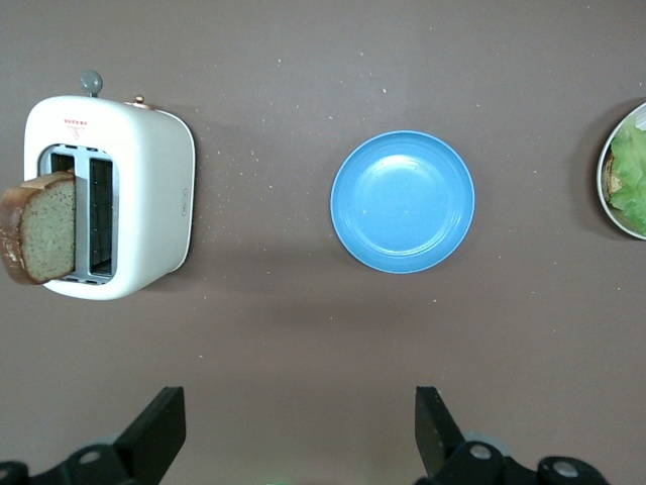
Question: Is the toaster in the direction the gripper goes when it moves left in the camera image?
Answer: yes

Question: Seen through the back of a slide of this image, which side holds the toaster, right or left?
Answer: right

